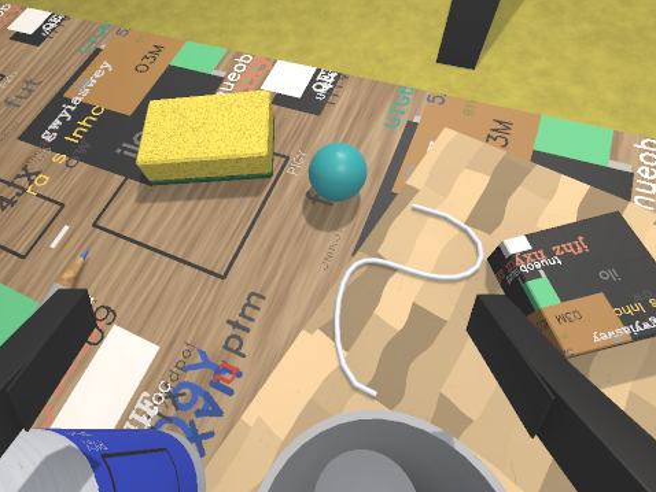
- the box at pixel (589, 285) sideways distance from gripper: Right by 0.17 metres.
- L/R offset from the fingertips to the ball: Right by 0.04 metres.
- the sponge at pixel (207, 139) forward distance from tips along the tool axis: 0.22 metres.
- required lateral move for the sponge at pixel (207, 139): Left.
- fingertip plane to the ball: 0.17 metres.
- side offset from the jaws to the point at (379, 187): Right by 0.07 metres.
